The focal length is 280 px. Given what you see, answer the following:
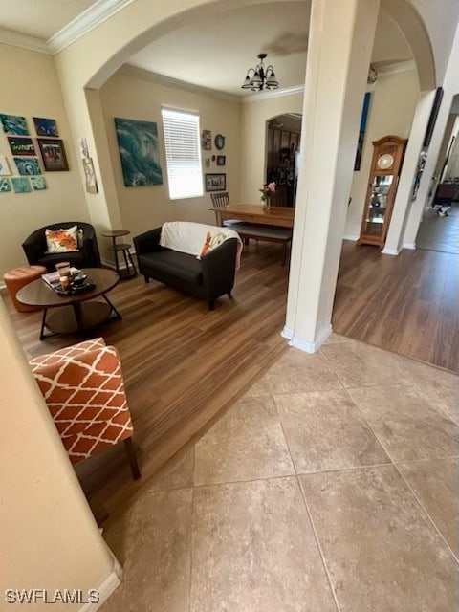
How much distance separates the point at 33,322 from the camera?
284 centimetres

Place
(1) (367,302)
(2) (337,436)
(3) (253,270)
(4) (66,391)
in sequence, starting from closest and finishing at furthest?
(4) (66,391), (2) (337,436), (1) (367,302), (3) (253,270)

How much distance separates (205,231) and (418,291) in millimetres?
2723

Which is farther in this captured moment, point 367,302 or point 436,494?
point 367,302

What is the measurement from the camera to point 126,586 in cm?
105

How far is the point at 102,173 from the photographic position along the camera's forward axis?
3.75 metres

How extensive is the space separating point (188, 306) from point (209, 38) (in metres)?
3.26

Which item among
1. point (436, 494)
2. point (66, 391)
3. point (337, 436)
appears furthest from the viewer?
point (337, 436)

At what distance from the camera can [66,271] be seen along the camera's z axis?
2539 mm

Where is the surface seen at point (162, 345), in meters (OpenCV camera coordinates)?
(-0.60, 0.35, 2.44)

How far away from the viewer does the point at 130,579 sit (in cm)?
107

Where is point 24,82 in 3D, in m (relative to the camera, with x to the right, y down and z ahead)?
(-2.49, -2.71, 3.33)

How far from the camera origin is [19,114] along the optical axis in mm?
3367

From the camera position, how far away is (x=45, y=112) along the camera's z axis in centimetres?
355

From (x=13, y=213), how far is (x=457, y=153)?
43.8 feet

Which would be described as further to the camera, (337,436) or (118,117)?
(118,117)

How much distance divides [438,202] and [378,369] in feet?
33.4

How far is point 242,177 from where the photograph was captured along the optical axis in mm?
6809

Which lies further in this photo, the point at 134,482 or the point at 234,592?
the point at 134,482

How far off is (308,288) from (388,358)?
0.88 meters

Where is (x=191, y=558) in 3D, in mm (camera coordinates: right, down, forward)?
(-154, 1031, 1121)

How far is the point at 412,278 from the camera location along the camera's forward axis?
12.3 feet

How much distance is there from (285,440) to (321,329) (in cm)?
111
